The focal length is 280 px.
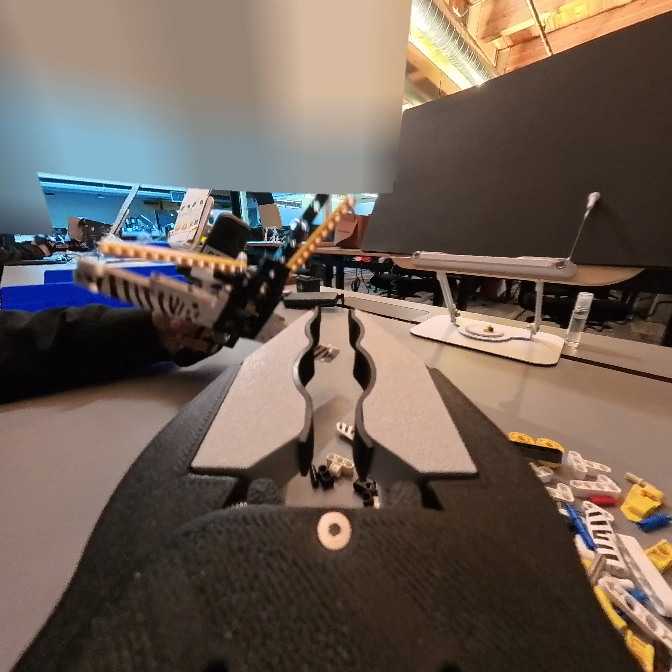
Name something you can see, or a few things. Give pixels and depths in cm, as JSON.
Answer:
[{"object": "table", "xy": [72, 454], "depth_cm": 23.4}, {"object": "little stand", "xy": [487, 338], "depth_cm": 47.9}]

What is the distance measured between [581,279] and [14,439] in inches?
23.93

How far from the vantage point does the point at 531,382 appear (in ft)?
1.159

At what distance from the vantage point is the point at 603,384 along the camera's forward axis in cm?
34.8

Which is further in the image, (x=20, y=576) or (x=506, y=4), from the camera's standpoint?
(x=506, y=4)

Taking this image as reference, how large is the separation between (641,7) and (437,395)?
19.681 ft

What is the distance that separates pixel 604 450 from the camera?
9.51 inches

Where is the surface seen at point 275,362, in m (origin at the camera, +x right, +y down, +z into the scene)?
(-0.021, 0.009, 0.096)

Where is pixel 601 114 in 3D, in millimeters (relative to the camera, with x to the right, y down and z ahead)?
(322, -268, 342)

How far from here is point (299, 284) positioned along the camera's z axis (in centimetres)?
83.0

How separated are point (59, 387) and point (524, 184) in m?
0.644

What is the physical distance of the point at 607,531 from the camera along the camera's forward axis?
16.8 centimetres

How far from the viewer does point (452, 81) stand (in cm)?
393.3

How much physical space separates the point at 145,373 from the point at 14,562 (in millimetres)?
239

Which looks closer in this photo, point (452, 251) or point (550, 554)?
point (550, 554)

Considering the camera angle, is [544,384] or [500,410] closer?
[500,410]

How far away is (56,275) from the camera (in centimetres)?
55.8

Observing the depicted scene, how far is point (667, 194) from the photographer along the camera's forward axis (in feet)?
0.973
